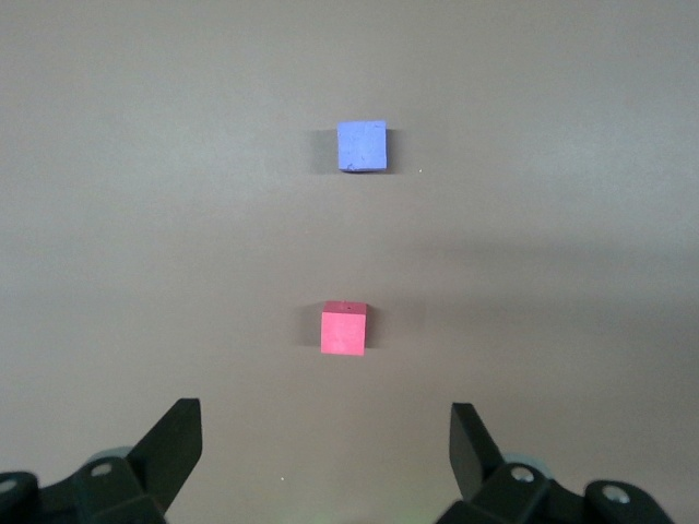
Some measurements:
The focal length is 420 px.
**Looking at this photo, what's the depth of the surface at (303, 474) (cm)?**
around 68.5 cm

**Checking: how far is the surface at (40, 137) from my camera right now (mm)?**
around 603 mm

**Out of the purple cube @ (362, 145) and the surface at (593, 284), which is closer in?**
the purple cube @ (362, 145)

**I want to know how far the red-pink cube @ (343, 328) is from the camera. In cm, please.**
around 58.1 cm

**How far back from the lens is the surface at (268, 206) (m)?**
around 0.610 m

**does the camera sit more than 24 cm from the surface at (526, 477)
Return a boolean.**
false

